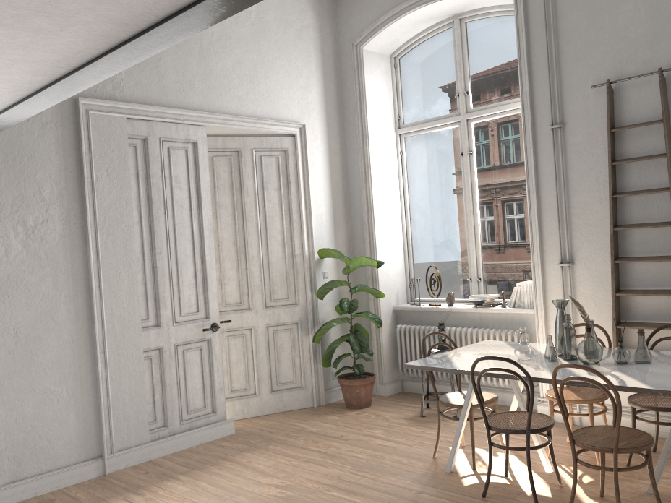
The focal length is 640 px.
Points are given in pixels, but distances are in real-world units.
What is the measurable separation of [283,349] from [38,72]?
4.26 m

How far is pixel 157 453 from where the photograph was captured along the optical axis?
17.4 ft

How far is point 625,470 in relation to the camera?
3.44 metres

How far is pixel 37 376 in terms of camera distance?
4.69 m

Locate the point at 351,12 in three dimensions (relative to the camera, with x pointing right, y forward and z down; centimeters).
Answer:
(17, 693, -258)

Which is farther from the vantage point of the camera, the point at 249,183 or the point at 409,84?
the point at 409,84

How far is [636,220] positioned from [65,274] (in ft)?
14.5

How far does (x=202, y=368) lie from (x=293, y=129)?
2.57 metres

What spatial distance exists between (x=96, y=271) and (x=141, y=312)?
532mm

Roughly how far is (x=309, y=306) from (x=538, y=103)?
2943mm

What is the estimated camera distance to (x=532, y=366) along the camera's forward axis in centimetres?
414

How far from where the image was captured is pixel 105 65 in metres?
2.63

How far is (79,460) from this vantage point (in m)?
4.88

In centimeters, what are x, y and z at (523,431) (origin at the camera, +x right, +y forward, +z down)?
(114, 388, 109)

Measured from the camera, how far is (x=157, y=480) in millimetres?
4761

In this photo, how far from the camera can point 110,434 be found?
16.6 ft

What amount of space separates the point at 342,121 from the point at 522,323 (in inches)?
115

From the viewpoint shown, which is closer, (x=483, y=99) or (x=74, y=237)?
(x=74, y=237)

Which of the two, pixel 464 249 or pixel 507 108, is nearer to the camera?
pixel 507 108

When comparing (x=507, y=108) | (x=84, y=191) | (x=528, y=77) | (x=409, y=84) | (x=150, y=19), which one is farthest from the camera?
(x=409, y=84)

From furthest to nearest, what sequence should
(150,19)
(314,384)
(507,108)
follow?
1. (314,384)
2. (507,108)
3. (150,19)

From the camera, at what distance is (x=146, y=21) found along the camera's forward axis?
221cm

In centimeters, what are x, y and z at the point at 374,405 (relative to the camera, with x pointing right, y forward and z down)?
(40, 650, 157)
